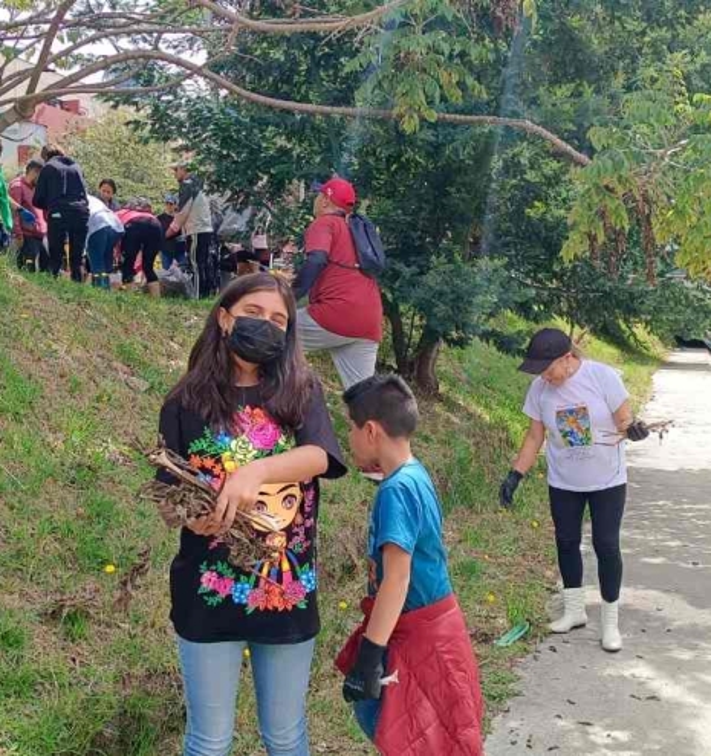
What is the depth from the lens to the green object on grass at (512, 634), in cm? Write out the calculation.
Edges: (497, 646), (529, 622)
True span parallel to the image plane ≈ 21.1 cm
Apparent span = √((529 − 497)² + (646 − 622)²) = 40 px
Focal length ≈ 1030 px
Depth = focal length × true span / apparent span = 1030 × 21.1 / 40 = 543.3 cm
